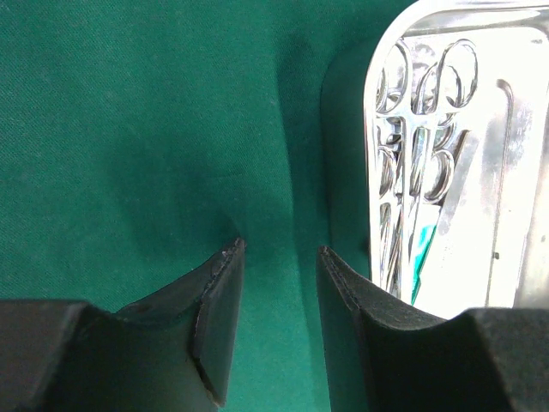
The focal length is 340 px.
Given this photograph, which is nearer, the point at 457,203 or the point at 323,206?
the point at 323,206

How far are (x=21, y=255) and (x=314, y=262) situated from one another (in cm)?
11.9

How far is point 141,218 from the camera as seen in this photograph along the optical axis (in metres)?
0.128

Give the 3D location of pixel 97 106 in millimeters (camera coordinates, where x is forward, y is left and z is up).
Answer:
(111, 61, 35)

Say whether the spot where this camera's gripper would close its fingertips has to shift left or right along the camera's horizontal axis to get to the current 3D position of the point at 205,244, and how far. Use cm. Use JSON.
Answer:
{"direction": "left", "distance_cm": 3.1}

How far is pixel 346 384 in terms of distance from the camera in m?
0.077

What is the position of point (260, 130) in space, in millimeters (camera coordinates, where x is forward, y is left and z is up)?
(135, 8, 32)

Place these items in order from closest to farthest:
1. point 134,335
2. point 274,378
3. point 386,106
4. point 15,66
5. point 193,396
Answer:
point 134,335
point 193,396
point 15,66
point 386,106
point 274,378

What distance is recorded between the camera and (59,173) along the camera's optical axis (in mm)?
113

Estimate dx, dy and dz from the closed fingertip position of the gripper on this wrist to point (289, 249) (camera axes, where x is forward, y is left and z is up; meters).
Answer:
(0.008, -0.005, 0.000)

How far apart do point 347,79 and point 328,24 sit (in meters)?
0.031

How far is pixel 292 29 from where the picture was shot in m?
0.128

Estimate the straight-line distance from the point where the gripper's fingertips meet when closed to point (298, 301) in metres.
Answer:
0.036

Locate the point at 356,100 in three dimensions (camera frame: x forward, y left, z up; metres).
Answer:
(0.111, -0.025, 0.036)

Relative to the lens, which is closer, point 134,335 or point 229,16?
point 134,335

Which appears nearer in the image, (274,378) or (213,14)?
(213,14)

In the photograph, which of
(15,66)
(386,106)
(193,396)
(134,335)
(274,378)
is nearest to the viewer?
(134,335)

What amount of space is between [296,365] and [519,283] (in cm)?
17.3

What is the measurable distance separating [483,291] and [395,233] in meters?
0.103

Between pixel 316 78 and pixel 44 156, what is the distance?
10.4 centimetres

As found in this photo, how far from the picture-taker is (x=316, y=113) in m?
0.143

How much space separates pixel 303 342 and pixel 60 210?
13.0cm

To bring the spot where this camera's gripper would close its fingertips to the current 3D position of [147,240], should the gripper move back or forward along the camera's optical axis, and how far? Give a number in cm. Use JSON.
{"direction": "back", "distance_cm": 1.8}

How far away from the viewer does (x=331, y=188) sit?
151mm

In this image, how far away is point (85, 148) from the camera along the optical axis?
113 mm

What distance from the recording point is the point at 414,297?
18.8 cm

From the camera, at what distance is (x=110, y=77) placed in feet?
0.361
